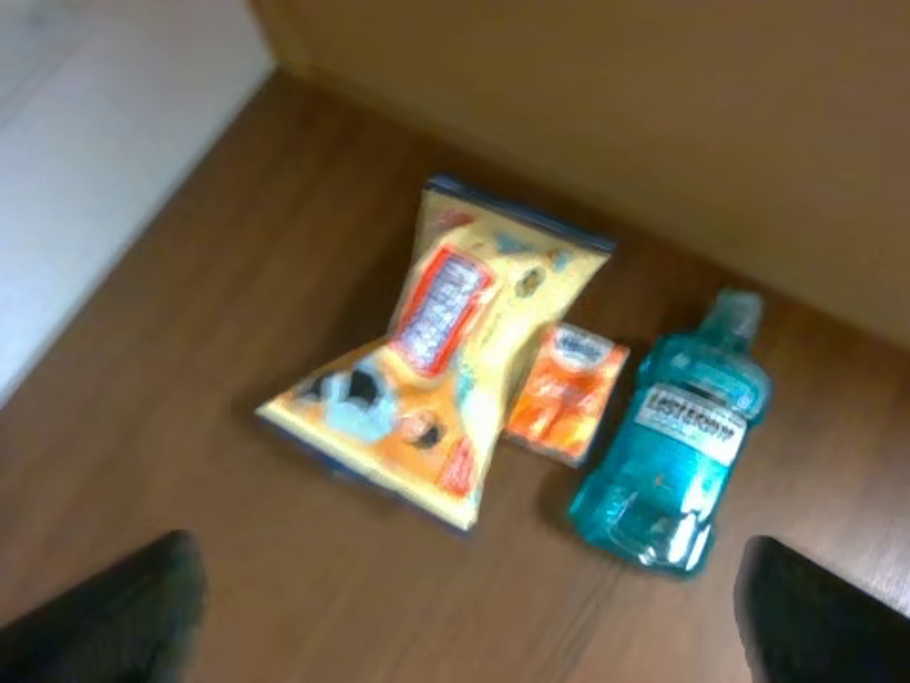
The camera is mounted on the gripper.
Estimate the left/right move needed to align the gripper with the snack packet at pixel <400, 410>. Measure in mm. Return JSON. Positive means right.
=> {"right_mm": -38}
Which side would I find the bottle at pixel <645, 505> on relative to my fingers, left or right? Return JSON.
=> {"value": "right"}
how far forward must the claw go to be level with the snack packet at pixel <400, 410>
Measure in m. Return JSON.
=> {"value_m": 0.214}
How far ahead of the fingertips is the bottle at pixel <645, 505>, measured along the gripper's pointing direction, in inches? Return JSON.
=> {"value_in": 8.0}
